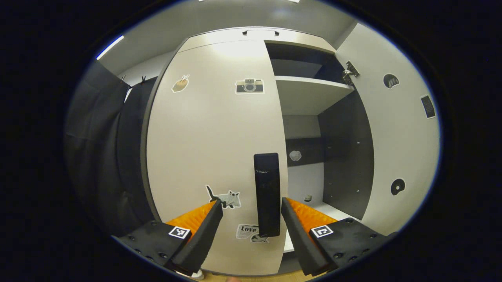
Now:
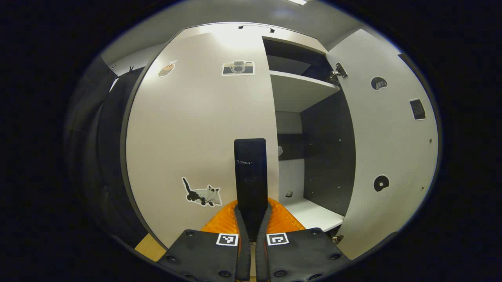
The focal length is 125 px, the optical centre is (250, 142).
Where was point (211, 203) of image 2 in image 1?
[232, 206]
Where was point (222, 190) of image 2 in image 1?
[241, 195]
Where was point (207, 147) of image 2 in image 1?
[226, 158]
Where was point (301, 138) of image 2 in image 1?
[319, 142]
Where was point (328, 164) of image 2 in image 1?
[346, 167]
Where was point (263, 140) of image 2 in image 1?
[276, 154]
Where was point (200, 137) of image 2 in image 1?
[220, 150]
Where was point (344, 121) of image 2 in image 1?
[361, 123]
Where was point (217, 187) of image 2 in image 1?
[237, 192]
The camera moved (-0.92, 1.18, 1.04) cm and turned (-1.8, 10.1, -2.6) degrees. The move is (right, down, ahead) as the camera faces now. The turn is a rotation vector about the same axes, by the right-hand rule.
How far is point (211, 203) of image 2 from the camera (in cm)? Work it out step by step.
In image 1: (232, 206)
Lens distortion: too large to triangulate
Depth ≈ 15.1 cm
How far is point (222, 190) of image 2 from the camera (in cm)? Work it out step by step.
In image 1: (241, 195)
Lens distortion: too large to triangulate
Depth ≈ 15.4 cm
